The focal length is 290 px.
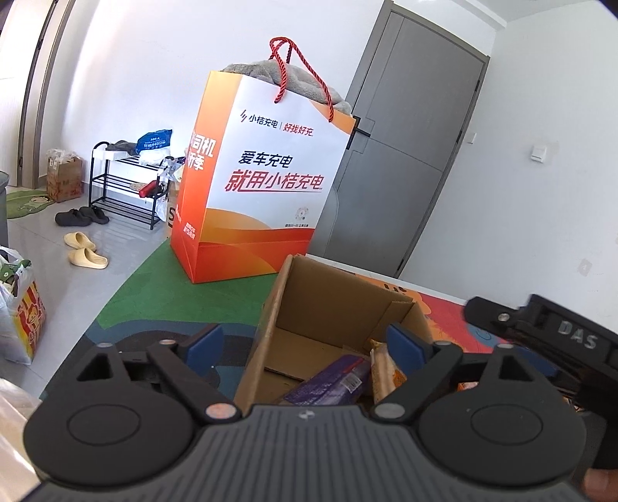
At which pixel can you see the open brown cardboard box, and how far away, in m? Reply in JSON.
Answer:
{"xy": [340, 305], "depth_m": 0.310}

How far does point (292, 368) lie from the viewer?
11.04 inches

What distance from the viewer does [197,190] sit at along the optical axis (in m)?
0.317

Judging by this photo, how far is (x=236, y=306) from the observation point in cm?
35.2

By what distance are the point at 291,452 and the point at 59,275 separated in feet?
5.397

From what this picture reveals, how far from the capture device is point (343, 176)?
184.8 cm

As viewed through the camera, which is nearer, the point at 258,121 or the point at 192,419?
the point at 192,419

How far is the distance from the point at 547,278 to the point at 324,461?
1.236m

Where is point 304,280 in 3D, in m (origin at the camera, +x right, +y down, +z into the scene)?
(-0.001, 0.023, 0.302)

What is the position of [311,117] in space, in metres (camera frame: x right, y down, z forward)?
(0.007, -0.178, 0.333)

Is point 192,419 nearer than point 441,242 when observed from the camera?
Yes

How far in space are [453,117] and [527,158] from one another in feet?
2.497

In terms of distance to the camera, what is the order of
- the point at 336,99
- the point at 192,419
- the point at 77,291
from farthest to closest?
the point at 77,291 > the point at 336,99 > the point at 192,419

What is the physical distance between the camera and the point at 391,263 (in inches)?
83.96

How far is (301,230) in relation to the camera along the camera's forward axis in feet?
1.450

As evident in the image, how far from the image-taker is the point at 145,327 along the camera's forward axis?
264 mm

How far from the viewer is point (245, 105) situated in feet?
0.886

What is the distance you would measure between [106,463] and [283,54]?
195.6cm
